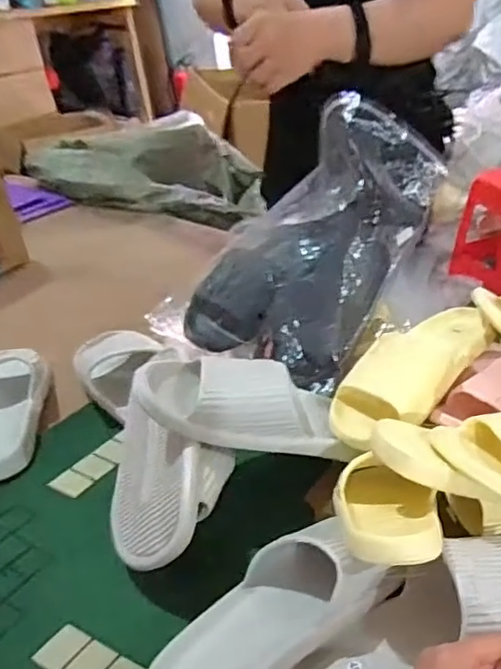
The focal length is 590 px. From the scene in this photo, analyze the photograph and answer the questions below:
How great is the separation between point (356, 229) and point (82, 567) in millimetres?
474

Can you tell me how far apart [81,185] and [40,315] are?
357 mm

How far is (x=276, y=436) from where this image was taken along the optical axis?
0.57m

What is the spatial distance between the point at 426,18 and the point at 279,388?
2.000 feet

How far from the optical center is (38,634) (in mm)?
498

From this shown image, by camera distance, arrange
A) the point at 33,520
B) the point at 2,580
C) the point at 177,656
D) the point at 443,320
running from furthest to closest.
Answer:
1. the point at 443,320
2. the point at 33,520
3. the point at 2,580
4. the point at 177,656

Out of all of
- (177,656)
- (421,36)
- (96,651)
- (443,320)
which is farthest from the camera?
(421,36)

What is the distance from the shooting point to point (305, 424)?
635 mm

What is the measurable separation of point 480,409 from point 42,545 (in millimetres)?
464

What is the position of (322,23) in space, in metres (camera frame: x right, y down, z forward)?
(0.106, -0.370, 0.883)

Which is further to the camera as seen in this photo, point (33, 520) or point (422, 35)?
point (422, 35)

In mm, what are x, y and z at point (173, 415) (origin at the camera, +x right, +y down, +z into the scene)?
(-67, 82, 567)

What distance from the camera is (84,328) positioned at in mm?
1656

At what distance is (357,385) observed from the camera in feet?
2.07

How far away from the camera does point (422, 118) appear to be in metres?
1.13

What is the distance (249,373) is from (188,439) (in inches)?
3.40

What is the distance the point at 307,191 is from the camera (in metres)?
0.91

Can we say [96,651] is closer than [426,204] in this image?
Yes

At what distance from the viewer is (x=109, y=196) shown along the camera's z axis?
55.21 inches

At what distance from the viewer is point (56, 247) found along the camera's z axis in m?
1.55

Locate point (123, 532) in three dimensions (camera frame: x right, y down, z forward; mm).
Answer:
(-115, 186, 544)

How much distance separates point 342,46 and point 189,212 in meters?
0.60

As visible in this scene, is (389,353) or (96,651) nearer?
(96,651)
